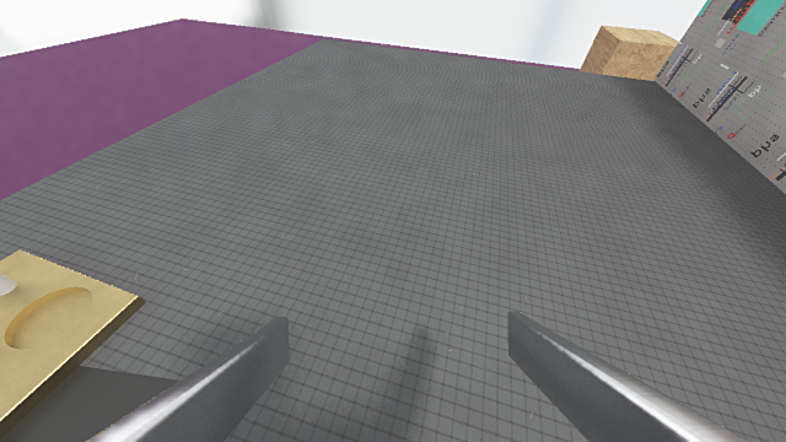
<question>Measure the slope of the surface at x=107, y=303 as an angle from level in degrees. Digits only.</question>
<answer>0</answer>
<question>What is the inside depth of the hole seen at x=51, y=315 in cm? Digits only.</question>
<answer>0.6</answer>
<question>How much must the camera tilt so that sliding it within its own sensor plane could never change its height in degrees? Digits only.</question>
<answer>45</answer>
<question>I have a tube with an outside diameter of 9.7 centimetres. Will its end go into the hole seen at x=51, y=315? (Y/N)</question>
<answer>N</answer>
